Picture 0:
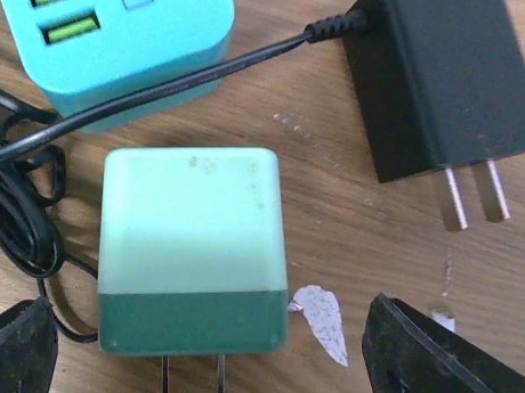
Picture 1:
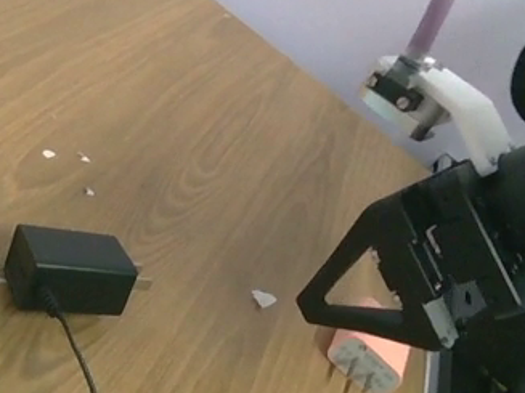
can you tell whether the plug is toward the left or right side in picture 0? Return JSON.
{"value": "right"}
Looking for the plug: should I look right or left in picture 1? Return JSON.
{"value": "left"}
